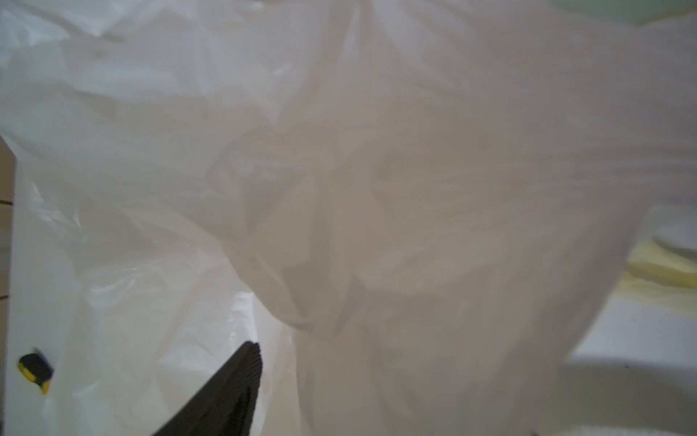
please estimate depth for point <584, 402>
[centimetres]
14.3 centimetres
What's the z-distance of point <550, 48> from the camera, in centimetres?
15.4 centimetres
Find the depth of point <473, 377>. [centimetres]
13.7 centimetres
